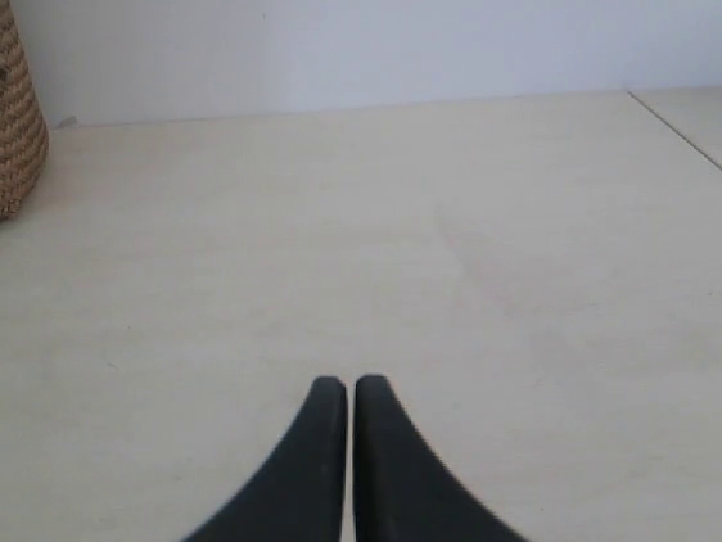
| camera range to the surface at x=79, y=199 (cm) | 52 |
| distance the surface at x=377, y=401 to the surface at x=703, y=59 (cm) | 70 |
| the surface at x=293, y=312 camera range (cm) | 40 |
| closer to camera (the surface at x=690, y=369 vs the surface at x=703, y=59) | surface at x=690, y=369 |
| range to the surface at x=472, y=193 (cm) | 51 |
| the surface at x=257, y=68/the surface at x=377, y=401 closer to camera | surface at x=377, y=401 |
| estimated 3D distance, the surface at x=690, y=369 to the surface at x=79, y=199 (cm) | 46 |
